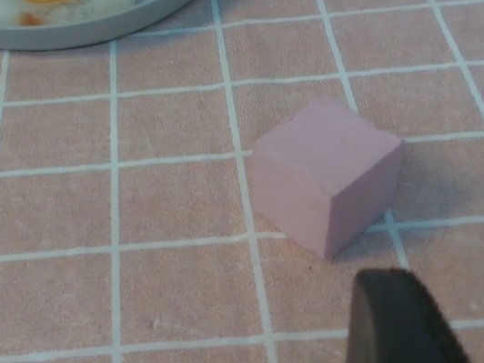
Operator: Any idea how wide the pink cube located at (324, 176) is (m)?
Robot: 0.049
